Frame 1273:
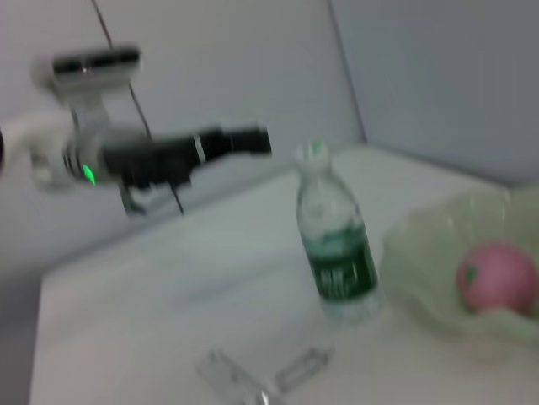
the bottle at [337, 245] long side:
150mm
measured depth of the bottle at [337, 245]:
446mm
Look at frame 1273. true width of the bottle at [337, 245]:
56mm
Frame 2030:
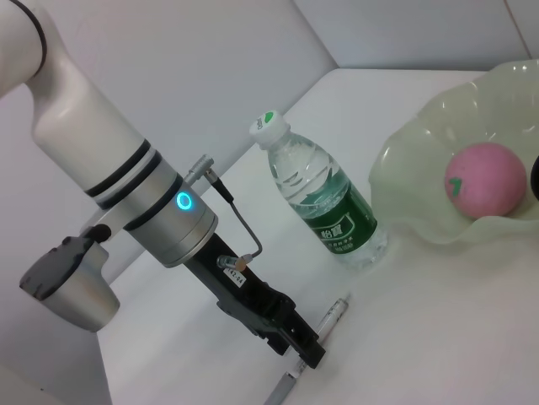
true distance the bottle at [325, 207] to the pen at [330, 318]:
103mm
